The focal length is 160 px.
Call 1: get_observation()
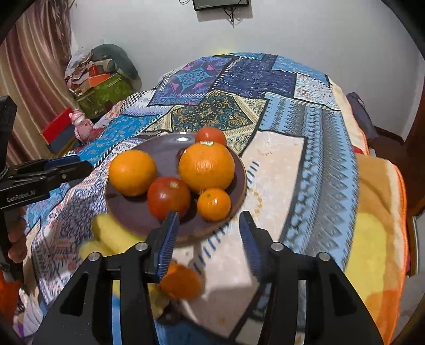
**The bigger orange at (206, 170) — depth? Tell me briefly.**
Depth: 17.6 cm.

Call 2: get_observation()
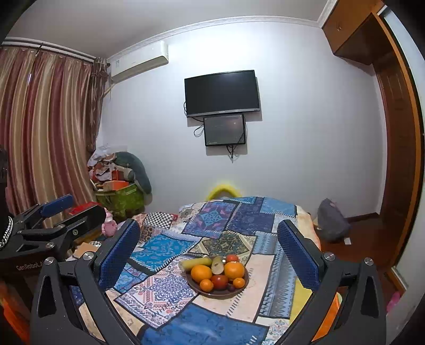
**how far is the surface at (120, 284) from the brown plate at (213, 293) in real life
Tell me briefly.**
Straight line: 28.5 cm.

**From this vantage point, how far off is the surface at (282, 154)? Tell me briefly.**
149.5 cm.

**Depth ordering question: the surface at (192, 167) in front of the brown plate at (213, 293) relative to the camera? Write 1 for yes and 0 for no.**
0

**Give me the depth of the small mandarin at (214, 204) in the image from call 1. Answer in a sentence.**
It's about 16.1 cm away.

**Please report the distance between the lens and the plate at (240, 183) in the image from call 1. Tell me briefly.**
Maybe 20.3 cm.

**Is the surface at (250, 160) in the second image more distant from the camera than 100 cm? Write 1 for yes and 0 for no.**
1

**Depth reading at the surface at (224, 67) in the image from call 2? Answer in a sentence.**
It's roughly 144.5 cm from the lens.

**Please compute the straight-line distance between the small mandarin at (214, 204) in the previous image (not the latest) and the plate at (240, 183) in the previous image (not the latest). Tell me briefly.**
About 5.8 cm, straight-line.

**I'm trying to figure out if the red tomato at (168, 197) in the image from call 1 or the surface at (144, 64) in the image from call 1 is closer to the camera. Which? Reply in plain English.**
The red tomato at (168, 197) in the image from call 1, it seems.

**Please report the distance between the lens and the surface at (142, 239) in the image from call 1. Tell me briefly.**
Approximately 15.1 cm.

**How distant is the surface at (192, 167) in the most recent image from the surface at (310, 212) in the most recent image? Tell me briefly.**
roughly 139.9 cm

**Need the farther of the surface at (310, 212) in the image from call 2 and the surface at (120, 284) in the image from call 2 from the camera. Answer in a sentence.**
I think the surface at (310, 212) in the image from call 2.

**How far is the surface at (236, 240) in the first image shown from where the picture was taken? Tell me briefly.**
Maybe 16.3 cm.

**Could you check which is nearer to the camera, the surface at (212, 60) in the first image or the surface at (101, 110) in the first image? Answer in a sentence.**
The surface at (212, 60) in the first image is closer to the camera.

